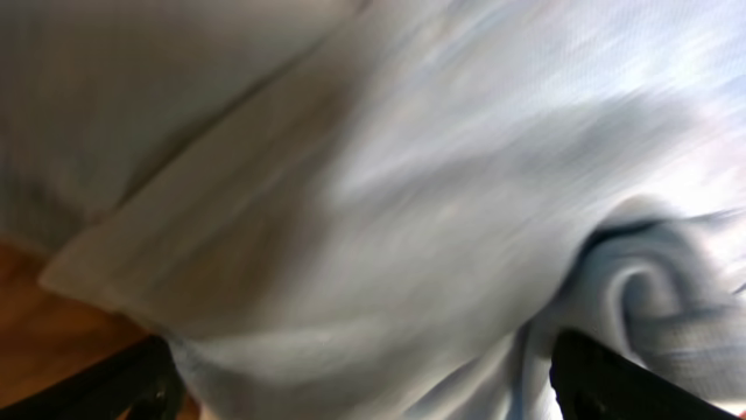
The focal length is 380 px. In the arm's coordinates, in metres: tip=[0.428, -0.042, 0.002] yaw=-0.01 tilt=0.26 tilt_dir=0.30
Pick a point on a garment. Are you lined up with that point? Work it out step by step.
Garment: pixel (340, 249)
Where the gripper would land: (370, 344)
Gap right in the picture: about -0.007 m
Gap up in the picture: about 0.031 m
Picture right, in the arm's axes = (cos(yaw), sin(yaw)) = (cos(-0.01), sin(-0.01)) = (1.000, -0.010)
Picture up, in the arm's axes = (-sin(yaw), cos(yaw)) = (0.010, 1.000)
Move = gap right * picture right + gap up * picture up = -0.007 * (1.000, -0.010) + 0.031 * (0.010, 1.000) = (-0.007, 0.031) m
Goal = tip + move = (0.428, -0.042) + (-0.007, 0.031) = (0.421, -0.011) m
Length of the move = sqrt((-0.007)^2 + 0.031^2) = 0.032 m
Lined up (within 0.02 m)? 0.032 >= 0.02, so no
